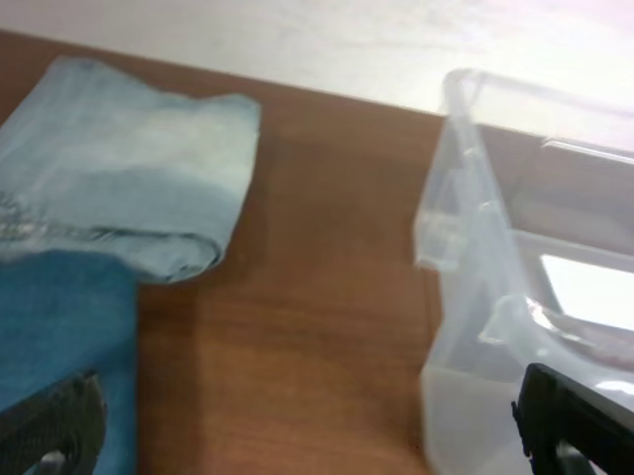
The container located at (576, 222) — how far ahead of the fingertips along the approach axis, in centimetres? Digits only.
29.5
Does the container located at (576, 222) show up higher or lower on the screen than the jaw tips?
Higher.
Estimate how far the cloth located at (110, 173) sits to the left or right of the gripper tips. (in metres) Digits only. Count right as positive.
-0.146
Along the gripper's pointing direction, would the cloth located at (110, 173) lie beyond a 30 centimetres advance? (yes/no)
No.
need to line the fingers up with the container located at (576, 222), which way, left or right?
right
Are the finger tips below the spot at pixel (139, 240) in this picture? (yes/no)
Yes.
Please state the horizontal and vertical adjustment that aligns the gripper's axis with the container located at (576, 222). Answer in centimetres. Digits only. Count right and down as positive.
[24.3, 9.0]
